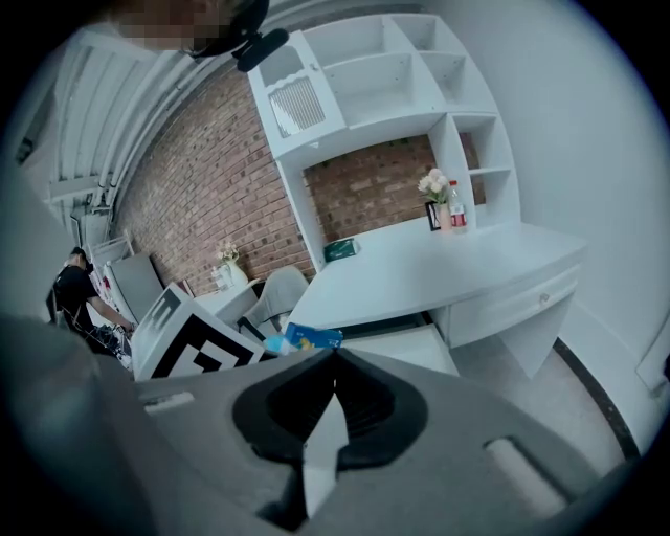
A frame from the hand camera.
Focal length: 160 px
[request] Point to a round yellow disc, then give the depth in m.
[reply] I don't see the round yellow disc anywhere in the frame.
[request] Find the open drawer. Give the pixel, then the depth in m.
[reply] (403, 347), 0.396 m
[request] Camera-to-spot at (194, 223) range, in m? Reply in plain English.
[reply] It's about 1.033 m away.
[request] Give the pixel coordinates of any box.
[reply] (311, 337)
